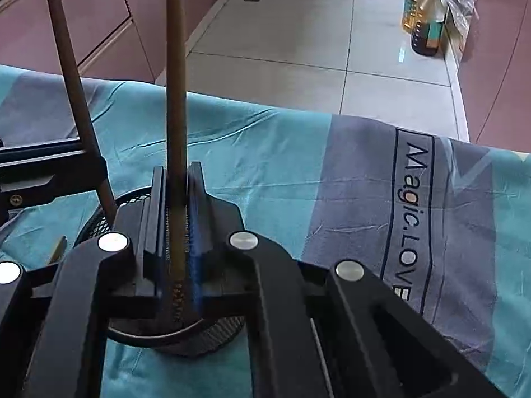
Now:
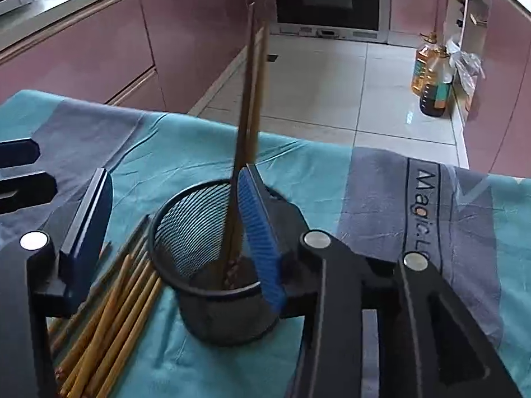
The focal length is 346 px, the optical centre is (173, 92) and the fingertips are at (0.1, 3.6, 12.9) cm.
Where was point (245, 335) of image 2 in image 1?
[201, 349]
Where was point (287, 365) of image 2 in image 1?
[248, 379]
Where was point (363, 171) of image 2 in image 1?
[343, 145]
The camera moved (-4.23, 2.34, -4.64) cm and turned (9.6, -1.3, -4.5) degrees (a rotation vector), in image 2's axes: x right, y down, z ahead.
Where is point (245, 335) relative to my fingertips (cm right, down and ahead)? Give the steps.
Match in image 1: (201, 349)
Lens distortion: too large to triangulate
Estimated depth: about 19.0 cm
Right of the camera: about 4.9 cm
Down from the camera: about 16.7 cm
From the fingertips = (right, down, depth) - fingertips = (4.9, 16.7, 19.0) - (0.1, 3.6, 12.9) = (4.8, 13.1, 6.1) cm
Between the fingers? no
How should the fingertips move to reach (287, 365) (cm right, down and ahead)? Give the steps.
Match in image 1: (248, 379)
Lens distortion: too large to triangulate
Estimated depth: about 17.2 cm
Right of the camera: about 7.9 cm
Down from the camera: about 18.9 cm
From the fingertips = (right, down, depth) - fingertips = (7.9, 18.9, 17.2) - (0.1, 3.6, 12.9) = (7.8, 15.3, 4.3) cm
Between the fingers? no
